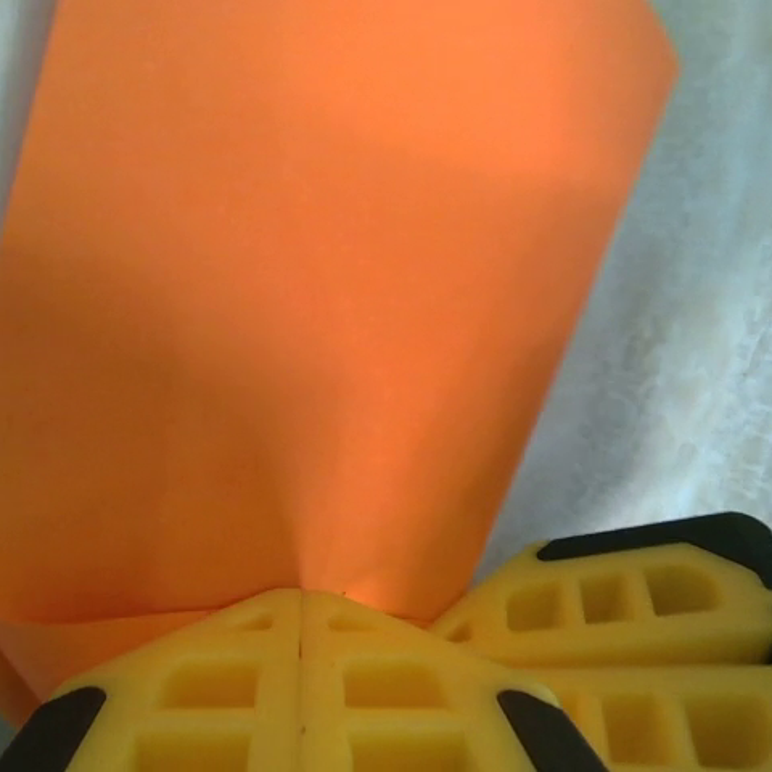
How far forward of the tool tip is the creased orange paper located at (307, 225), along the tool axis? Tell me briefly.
About 11 mm.

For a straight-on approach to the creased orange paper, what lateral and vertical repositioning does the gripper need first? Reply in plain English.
1 mm to the right and 56 mm up in the end effector's frame.

